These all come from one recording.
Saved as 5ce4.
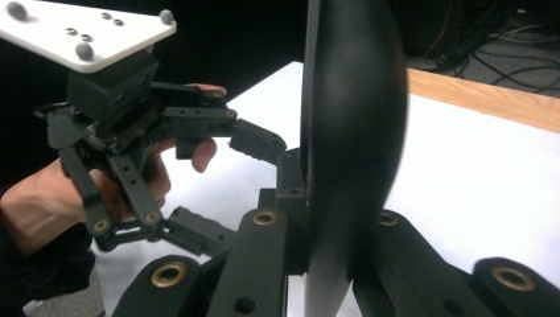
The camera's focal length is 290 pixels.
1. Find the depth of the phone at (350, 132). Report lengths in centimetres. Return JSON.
{"value_cm": 4.2}
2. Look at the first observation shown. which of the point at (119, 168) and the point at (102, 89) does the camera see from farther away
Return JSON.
{"value": "point at (119, 168)"}
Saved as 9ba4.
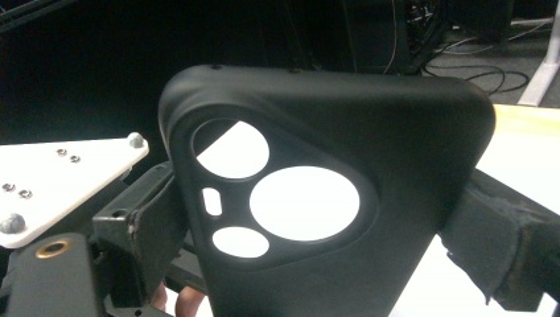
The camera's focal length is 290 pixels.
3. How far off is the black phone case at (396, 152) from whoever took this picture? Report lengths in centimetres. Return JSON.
{"value_cm": 6.6}
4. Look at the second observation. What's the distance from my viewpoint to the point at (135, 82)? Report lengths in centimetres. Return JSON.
{"value_cm": 97.1}
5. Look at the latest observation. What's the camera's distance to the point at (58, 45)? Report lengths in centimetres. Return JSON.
{"value_cm": 78.6}
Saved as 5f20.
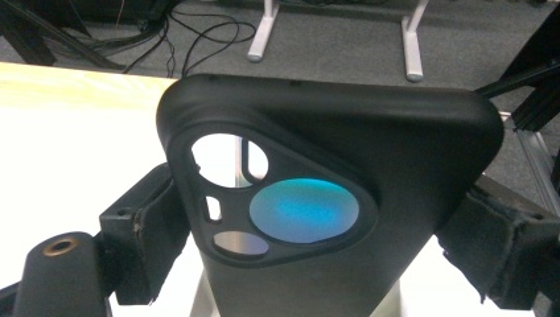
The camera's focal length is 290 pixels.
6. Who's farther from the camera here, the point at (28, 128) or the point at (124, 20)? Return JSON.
{"value": "point at (124, 20)"}
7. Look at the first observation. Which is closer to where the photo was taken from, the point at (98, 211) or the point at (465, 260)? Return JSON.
{"value": "point at (98, 211)"}
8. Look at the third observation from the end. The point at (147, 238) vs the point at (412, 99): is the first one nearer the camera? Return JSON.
{"value": true}
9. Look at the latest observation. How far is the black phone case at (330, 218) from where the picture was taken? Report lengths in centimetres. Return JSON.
{"value_cm": 7.7}
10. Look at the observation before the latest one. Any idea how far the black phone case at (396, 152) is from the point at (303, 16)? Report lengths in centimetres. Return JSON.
{"value_cm": 157.6}
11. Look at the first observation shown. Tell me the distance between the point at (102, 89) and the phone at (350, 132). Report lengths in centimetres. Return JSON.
{"value_cm": 13.1}
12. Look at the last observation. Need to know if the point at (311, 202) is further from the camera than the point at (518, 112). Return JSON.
{"value": false}
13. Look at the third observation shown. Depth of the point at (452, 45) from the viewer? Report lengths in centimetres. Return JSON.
{"value_cm": 150.1}
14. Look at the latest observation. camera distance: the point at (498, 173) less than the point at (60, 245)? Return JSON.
{"value": false}
